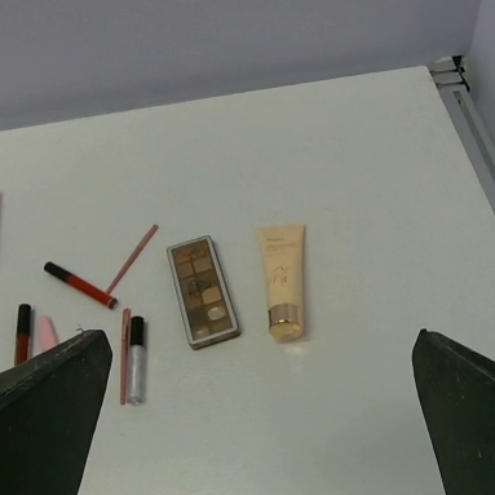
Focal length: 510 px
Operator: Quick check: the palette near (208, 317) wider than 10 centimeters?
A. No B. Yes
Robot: A
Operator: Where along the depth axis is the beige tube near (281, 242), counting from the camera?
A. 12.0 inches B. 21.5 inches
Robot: B
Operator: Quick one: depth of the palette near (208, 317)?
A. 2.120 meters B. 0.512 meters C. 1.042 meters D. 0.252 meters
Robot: B
